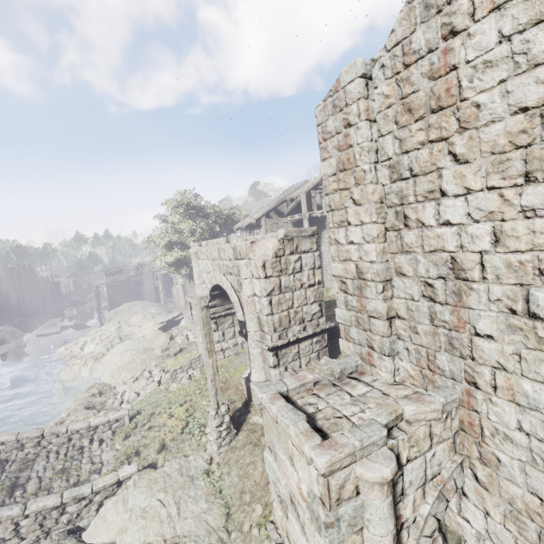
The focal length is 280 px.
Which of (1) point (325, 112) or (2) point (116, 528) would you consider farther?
(2) point (116, 528)

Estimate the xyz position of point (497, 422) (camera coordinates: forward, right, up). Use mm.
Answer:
(4014, 3279, -2191)

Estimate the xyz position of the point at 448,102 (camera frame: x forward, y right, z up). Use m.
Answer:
(3.87, 2.48, 2.38)

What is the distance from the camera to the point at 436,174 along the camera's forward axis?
164 inches

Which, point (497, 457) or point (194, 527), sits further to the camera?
point (194, 527)

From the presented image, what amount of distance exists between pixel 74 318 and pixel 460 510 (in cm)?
7561

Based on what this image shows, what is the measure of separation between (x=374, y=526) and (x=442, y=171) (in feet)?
16.3

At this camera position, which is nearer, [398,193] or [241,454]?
[398,193]

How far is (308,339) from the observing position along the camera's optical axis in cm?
1012

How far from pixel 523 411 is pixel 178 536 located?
760 centimetres

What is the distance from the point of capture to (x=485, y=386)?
160 inches

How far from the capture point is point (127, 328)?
25782 millimetres

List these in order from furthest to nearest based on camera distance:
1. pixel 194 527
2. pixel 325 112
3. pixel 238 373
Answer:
pixel 238 373 → pixel 194 527 → pixel 325 112

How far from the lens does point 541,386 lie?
349 cm

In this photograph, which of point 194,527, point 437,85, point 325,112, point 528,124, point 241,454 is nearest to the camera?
point 528,124

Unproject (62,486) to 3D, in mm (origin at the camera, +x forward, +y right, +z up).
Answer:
(8613, -6533, -6691)

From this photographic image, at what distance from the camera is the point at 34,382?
23.9m

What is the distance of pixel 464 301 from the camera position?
13.5ft

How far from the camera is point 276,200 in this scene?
894 inches

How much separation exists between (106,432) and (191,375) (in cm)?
396

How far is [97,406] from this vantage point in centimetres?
1393

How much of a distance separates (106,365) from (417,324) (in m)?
23.1

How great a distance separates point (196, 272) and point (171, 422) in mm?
7120
